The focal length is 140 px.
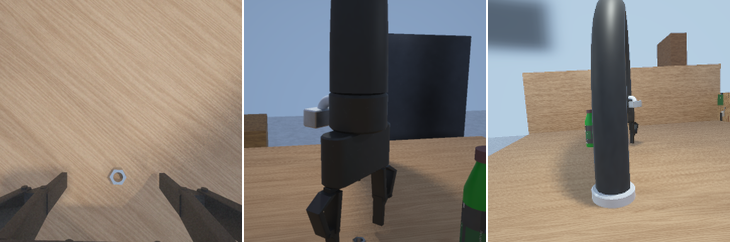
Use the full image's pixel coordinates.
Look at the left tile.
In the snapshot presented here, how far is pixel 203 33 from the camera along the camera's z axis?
0.555 feet

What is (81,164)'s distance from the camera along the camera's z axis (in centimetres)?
15.6

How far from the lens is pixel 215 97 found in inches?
6.66

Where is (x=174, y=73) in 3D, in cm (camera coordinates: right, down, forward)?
(6.1, -5.5, 16.6)

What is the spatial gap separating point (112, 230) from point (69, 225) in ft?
0.163

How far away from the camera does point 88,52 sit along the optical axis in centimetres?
15.9

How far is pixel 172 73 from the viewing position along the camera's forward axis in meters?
0.166

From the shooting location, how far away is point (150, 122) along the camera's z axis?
16.3 cm

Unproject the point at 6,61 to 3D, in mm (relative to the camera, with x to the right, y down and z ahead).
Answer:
(-135, -70, 151)

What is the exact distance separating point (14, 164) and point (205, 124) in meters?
0.225

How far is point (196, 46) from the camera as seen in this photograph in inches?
6.63

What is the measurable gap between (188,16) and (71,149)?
20.6cm

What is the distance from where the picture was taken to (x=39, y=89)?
0.504ft

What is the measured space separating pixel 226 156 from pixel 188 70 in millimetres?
107
